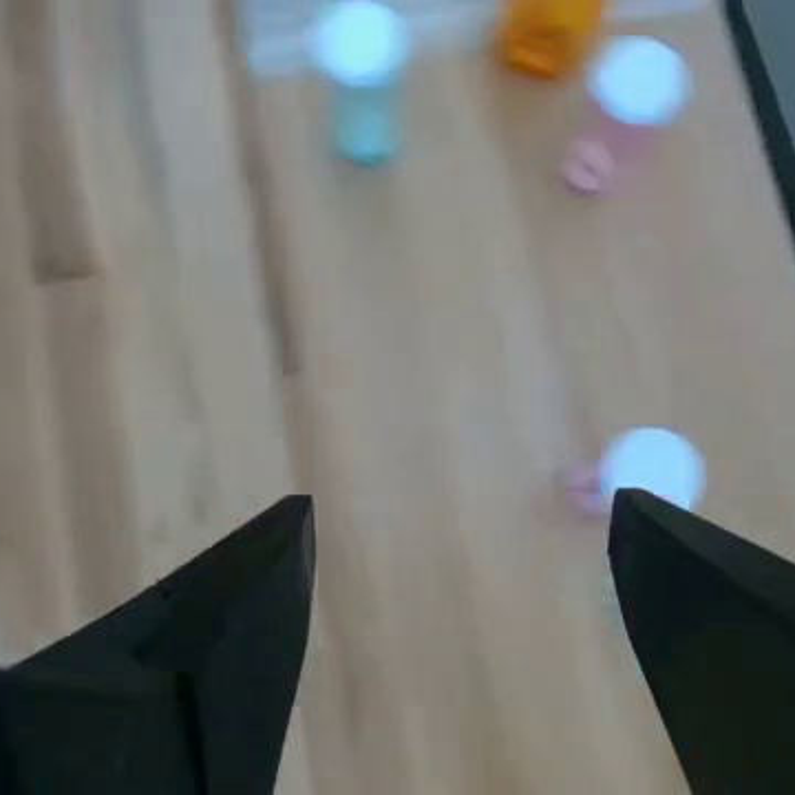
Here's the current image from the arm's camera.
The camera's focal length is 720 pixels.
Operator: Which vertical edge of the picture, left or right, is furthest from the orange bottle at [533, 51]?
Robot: left
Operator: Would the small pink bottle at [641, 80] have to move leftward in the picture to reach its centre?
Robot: yes
